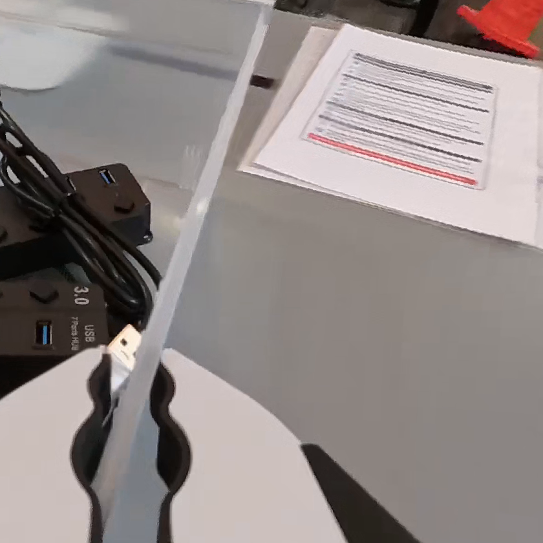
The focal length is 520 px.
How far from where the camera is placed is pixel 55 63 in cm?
41.2

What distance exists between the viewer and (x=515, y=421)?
0.869 ft

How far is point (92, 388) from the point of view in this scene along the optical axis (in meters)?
0.104

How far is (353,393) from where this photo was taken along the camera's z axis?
0.833 feet

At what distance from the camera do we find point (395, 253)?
1.127ft

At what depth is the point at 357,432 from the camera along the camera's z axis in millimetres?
237

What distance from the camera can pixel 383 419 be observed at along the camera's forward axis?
0.808 feet

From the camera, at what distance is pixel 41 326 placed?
15.8 cm
